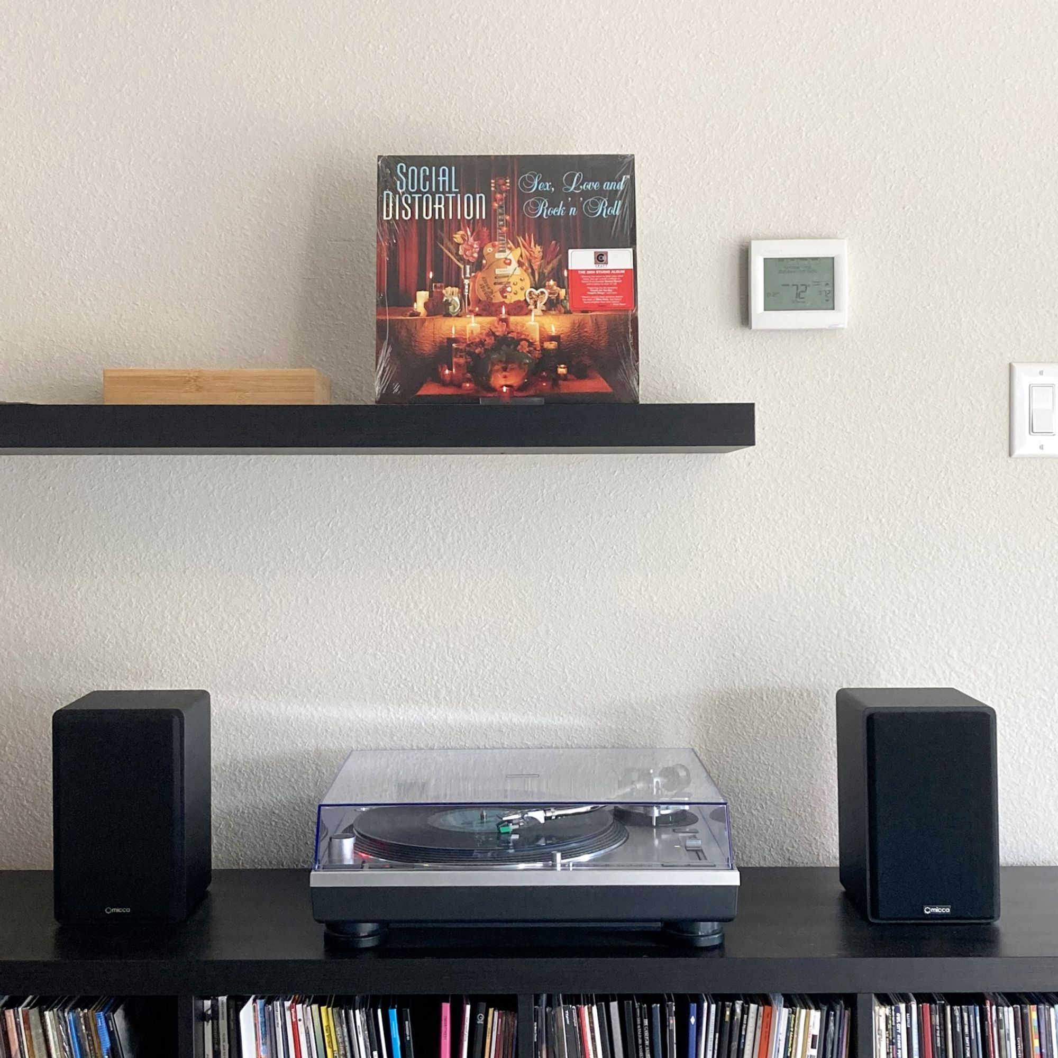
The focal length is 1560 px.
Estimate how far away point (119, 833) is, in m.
1.721
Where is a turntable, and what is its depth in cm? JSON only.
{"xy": [522, 841], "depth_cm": 167.5}
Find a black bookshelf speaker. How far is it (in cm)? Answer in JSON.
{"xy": [918, 804], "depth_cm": 171.0}
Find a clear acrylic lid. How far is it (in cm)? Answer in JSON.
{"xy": [522, 776], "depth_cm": 177.6}
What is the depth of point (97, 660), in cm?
193.4
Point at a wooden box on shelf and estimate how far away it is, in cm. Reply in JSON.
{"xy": [215, 386], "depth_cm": 177.5}
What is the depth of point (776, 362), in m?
1.925
